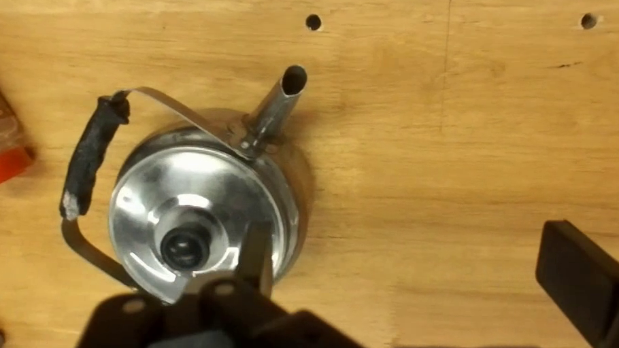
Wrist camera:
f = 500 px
the surface at [45, 342] distance to camera - 38 cm
camera range gap the surface at [518, 155] over the surface at [218, 189] - 6 cm
camera range to the surface at [260, 8] - 29 cm
est. distance the surface at [498, 160] to the surface at [290, 5] - 16 cm
viewer distance to the surface at [498, 160] - 31 cm
